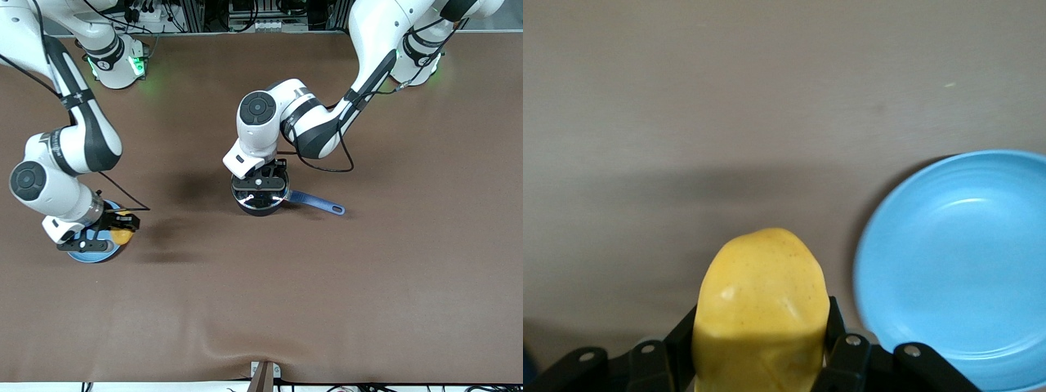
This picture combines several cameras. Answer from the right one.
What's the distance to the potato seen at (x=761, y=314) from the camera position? It's about 12.7cm away.
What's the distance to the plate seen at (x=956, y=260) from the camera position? It's about 25.6cm away.
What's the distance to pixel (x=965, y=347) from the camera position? It's about 26.2cm away.
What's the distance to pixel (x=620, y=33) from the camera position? It's about 26.9cm away.
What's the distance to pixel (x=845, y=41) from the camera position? It's about 24.9cm away.
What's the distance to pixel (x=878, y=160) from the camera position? It's about 25.8cm away.
